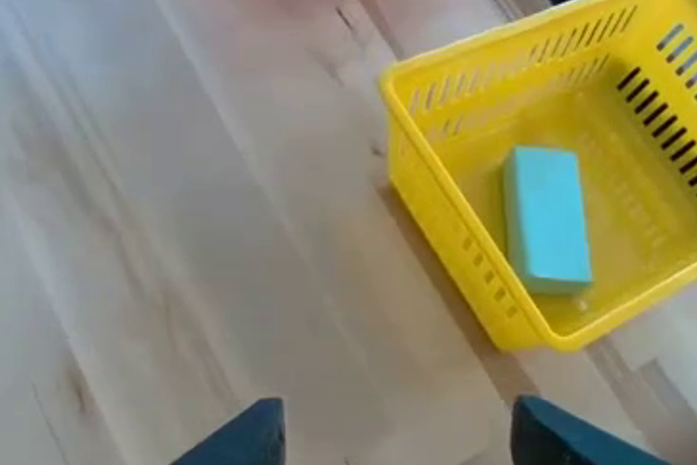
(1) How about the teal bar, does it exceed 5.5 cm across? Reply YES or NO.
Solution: NO.
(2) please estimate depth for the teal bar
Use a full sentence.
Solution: From where the picture was taken, the teal bar is about 25 cm away.
